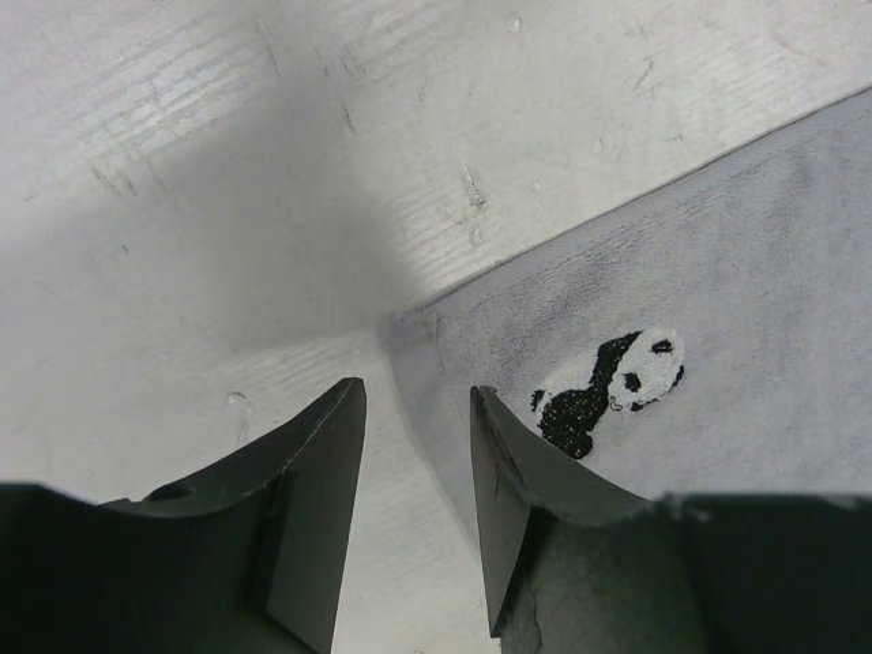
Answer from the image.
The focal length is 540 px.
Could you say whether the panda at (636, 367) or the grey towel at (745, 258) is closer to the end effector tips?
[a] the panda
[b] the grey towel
a

